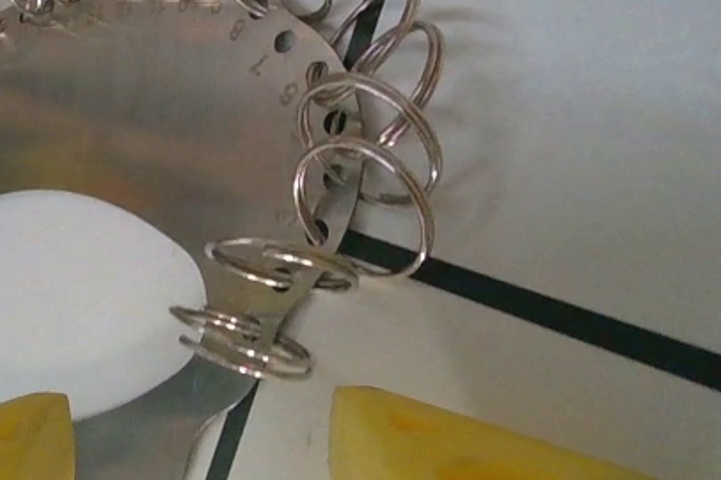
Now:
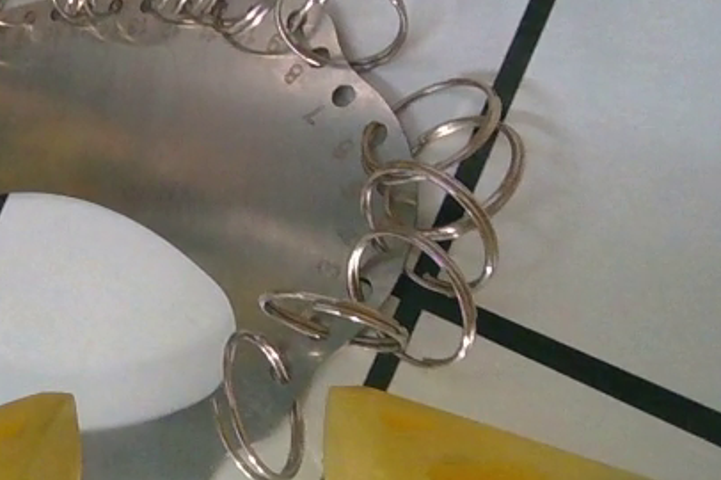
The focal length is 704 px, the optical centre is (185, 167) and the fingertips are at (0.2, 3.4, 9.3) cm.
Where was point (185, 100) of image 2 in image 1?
[142, 75]
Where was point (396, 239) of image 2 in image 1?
[348, 167]
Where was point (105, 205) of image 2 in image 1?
[80, 191]
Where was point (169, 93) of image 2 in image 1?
[127, 71]
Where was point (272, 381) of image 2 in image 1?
[244, 341]
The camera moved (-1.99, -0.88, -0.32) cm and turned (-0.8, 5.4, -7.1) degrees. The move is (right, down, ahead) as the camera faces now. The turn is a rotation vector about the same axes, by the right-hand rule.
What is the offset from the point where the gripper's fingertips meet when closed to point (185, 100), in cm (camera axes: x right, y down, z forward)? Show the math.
In image 1: (142, 75)
Lens distortion: small
Corrected for the turn = (142, 75) rotated by (0.8, -5.4, 7.1) degrees = (87, 55)
Parallax in x = 87 - 185 = -98 px
Pixels from centre = 87 - 185 = -98 px
Depth = (focal length * move right - pixels from centre * move ahead) / parallax = (704 * (-1.99) - (-98) * (-0.32)) / (-98) = (-1400.96 - 31.36) / (-98) = -1432.32 / (-98) = 14.6 cm
Right of the camera = (x - centre x) * depth / focal length = (185 - 185) * 14.6 / 704 = 0.0 cm
Down from the camera = (y - centre y) * depth / focal length = (100 - 167) * 14.6 / 704 = -1.4 cm
Offset = (right, down, depth) - fingertips = (0.0, -1.4, 14.6) - (0.2, 3.4, 9.3) = (-0.2, -4.8, 5.3) cm
Would closing now pinch that exact spot? no
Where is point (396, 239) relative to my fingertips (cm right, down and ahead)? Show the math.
In image 1: (348, 167)
Lens distortion: small
Corrected for the turn = (348, 167) rotated by (0.8, -5.4, 7.1) degrees = (279, 173)
Parallax in x = 279 - 396 = -117 px
Pixels from centre = 279 - 185 = 94 px
Depth = (focal length * move right - pixels from centre * move ahead) / parallax = (704 * (-1.99) - 94 * (-0.32)) / (-117) = (-1400.96 - (-30.08)) / (-117) = -1370.88 / (-117) = 11.7 cm
Right of the camera = (x - centre x) * depth / focal length = (396 - 185) * 11.7 / 704 = 3.5 cm
Down from the camera = (y - centre y) * depth / focal length = (239 - 167) * 11.7 / 704 = 1.2 cm
Offset = (right, down, depth) - fingertips = (3.5, 1.2, 11.7) - (0.2, 3.4, 9.3) = (3.3, -2.2, 2.4) cm
Would closing now pinch that exact spot? no
